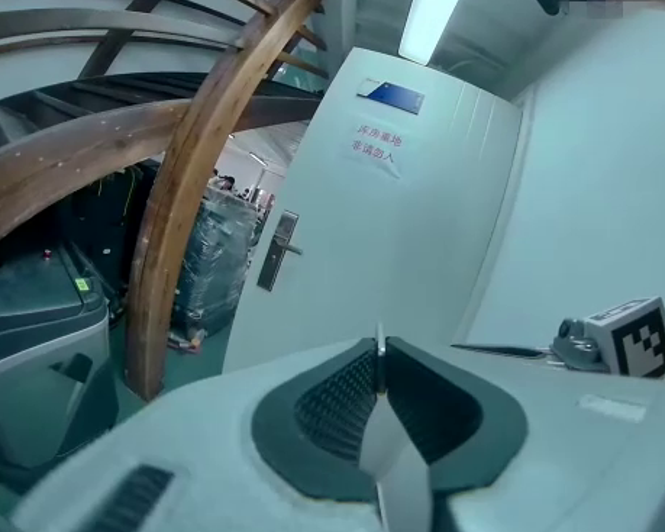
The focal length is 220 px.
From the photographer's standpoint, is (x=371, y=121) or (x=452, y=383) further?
(x=371, y=121)

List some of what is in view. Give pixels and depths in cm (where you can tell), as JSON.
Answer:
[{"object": "key", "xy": [381, 345]}, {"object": "lock plate", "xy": [278, 252], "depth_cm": 87.8}]

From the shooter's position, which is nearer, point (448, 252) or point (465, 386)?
point (465, 386)

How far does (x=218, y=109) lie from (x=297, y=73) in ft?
9.316

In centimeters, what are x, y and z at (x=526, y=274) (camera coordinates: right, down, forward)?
(56.9, 4.4, 50.0)

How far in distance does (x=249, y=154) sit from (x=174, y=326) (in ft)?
10.760

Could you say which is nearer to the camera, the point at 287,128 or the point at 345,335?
the point at 345,335

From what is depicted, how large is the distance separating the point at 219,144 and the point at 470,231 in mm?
1070

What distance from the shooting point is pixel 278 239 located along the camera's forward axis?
0.873 m

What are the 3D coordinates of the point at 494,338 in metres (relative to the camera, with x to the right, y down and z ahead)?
(0.492, 0.244, 0.561)

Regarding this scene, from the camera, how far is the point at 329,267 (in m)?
0.849

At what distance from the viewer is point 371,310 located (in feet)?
2.735

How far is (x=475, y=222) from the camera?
2.363 feet

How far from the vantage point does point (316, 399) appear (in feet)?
0.231

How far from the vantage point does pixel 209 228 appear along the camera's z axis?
1271mm

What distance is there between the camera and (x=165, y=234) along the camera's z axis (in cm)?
75.3

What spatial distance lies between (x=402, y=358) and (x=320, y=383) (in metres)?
0.038

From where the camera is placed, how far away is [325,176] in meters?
0.818
